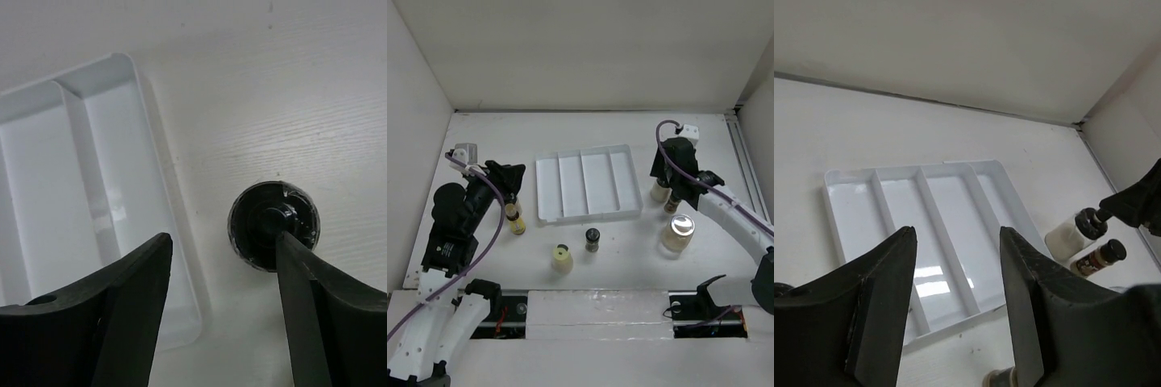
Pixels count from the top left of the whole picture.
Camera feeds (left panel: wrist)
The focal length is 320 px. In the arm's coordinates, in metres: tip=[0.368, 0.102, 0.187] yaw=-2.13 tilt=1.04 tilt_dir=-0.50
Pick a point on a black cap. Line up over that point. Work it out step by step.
Black cap: at (266, 223)
Spot straight below the gripper: (236, 241)
Error right in the picture: about 0.019 m
Error up in the picture: about 0.009 m
Picture right, in the arm's axes = (cos(yaw), sin(yaw)) = (cos(-2.13), sin(-2.13)) = (-0.531, -0.848)
Picture up, in the arm's axes = (-sin(yaw), cos(yaw)) = (0.848, -0.531)
Move = error right * picture right + error up * picture up = 0.019 * (-0.531, -0.848) + 0.009 * (0.848, -0.531) = (-0.002, -0.021) m
New position = tip + move = (0.368, 0.102) + (-0.002, -0.021) = (0.366, 0.081) m
Length of the move = sqrt((-0.002)^2 + (-0.021)^2) = 0.021 m
Lined up already (within 0.02 m)? 0.021 >= 0.02, so no
